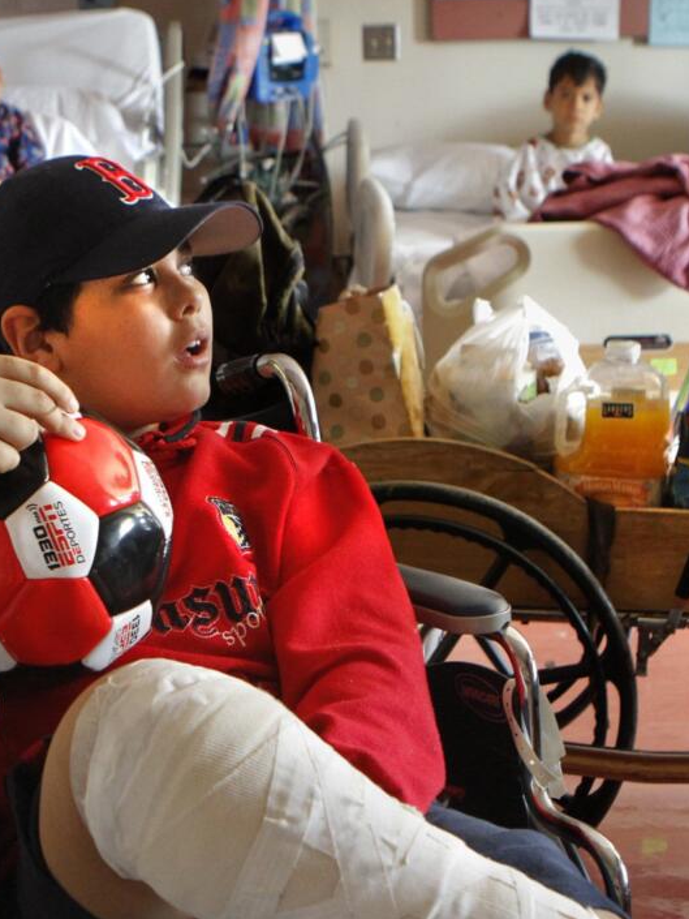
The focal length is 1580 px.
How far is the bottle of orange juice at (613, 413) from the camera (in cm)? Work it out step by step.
Endpoints: (615, 339), (615, 506)
Real size ≈ 19.6 cm
Size in the image = 506 - 339 = 167 px
Depth = focal length · real size / size in the image = 1580 · 19.6 / 167 = 185.4 cm
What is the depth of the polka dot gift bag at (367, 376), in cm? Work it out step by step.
Endpoints: (366, 291), (366, 442)
Real size ≈ 19.5 cm
Size in the image = 442 - 291 = 151 px
Depth = focal length · real size / size in the image = 1580 · 19.5 / 151 = 204.0 cm
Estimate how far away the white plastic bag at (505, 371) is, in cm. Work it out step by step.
Endpoints: (535, 301), (477, 444)
Real size ≈ 19.1 cm
Size in the image = √((535 - 477)² + (444 - 301)²) = 154 px
Depth = focal length · real size / size in the image = 1580 · 19.1 / 154 = 196.0 cm
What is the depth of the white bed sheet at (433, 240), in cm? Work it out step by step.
Endpoints: (395, 222), (499, 222)
Real size ≈ 27.5 cm
Size in the image = 499 - 395 = 104 px
Depth = focal length · real size / size in the image = 1580 · 27.5 / 104 = 417.8 cm
